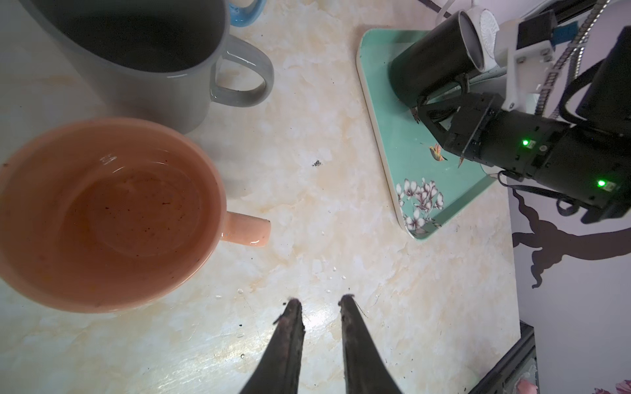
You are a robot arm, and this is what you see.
Does a 55 centimetres forward stroke of the gripper leave the fingertips short of the teal flowered tray at [432, 187]? Write 1 for yes and 0 for no.
0
In screen terms, is the teal flowered tray at [432, 187] up or down from the black mug?
Down.
In the image, does the teal flowered tray at [432, 187] appear to the left of the gripper? Write 1 for yes and 0 for no.
0
Holding the gripper in place, would the black mug need a rightward shift to come in line with it? Write 1 for yes and 0 for no.
0
